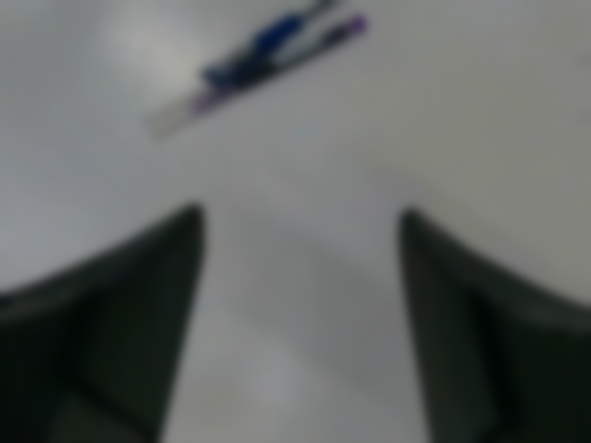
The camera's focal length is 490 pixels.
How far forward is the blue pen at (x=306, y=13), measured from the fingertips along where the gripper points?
166 mm
